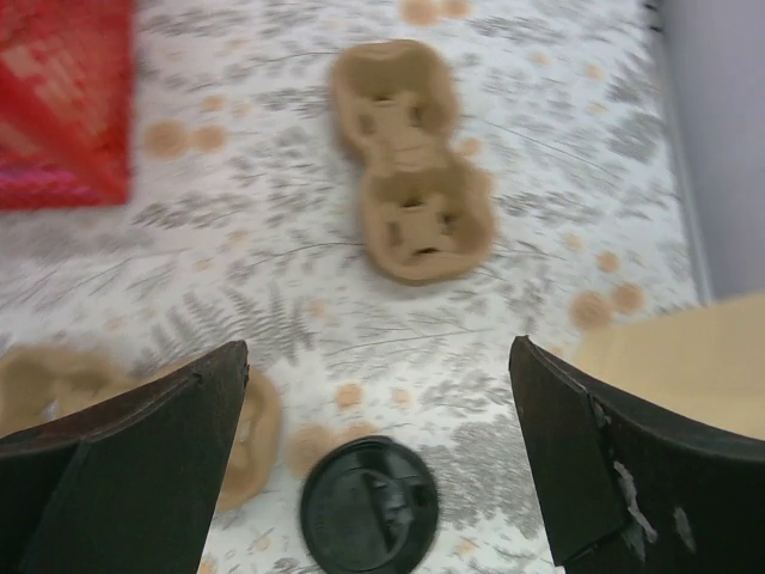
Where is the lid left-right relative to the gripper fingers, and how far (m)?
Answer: left by 0.006
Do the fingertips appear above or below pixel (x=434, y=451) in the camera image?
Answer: above
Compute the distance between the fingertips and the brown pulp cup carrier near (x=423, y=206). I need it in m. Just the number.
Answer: 0.287
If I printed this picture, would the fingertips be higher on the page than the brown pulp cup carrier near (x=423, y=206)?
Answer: no
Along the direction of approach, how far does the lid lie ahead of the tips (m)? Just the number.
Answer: 0.008
